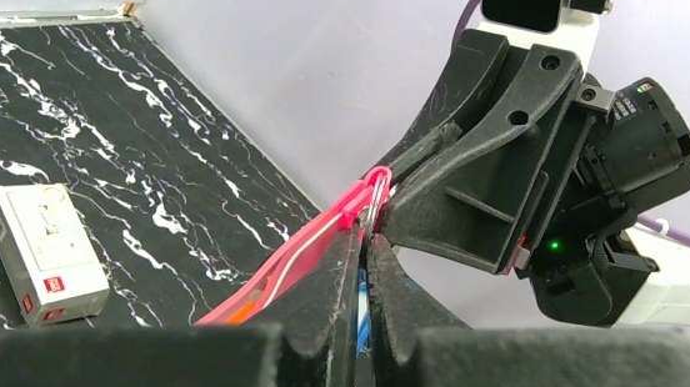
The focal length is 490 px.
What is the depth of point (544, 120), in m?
0.21
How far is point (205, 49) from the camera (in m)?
0.78
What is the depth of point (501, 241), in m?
0.20
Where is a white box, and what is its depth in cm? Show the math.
Location: (56, 274)
Edges: (21, 186), (73, 319)
Apparent size = sqrt((73 - 21)^2 + (319 - 186)^2) = 143 px
Real size: about 11.8 cm
Distance from the camera = focal length * real size / apparent size = 490 * 11.8 / 143 = 40.4 cm
